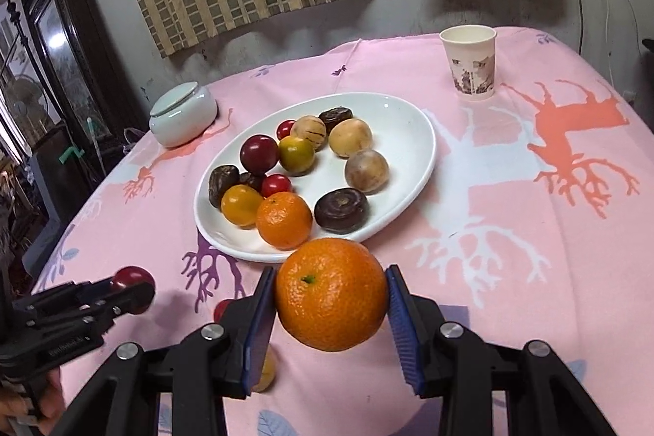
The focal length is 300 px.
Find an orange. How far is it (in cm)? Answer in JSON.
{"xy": [330, 285], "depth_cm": 9.9}
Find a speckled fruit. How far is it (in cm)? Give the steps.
Pixel: (366, 172)
Opposite edges: (347, 160), (387, 180)
Span in the image = √((387 − 347)² + (180 − 160)²) = 45 px
Physical span ≈ 3.9 cm
Depth = focal length × physical span / span in the image = 300 × 3.9 / 45 = 26.0 cm
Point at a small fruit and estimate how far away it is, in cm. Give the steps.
Pixel: (352, 134)
Opposite edges: (330, 146), (369, 128)
Span in the image = √((369 − 330)² + (146 − 128)²) = 43 px
Physical span ≈ 4.5 cm
Depth = focal length × physical span / span in the image = 300 × 4.5 / 43 = 31.4 cm
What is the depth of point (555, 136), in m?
0.240
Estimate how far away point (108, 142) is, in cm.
126.9
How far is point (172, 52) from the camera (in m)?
1.040
